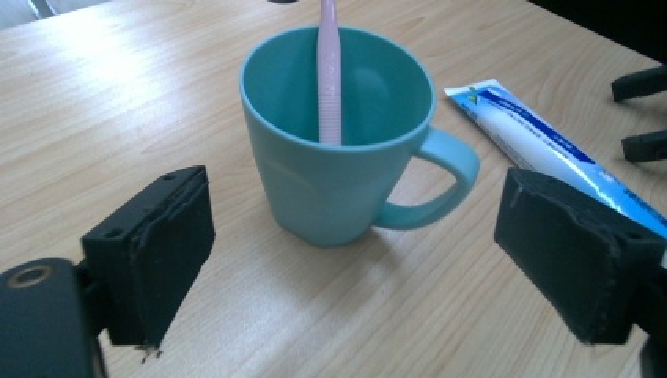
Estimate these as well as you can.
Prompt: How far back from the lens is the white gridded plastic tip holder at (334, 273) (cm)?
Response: The camera can't see the white gridded plastic tip holder from here.

Prompt: Can you tell how far the tube at (543, 145) is from the camera (cm)?
Response: 24.7cm

Prompt: how about the mug at (339, 166), is it farther than 22cm from the camera
(Y/N)
Response: N

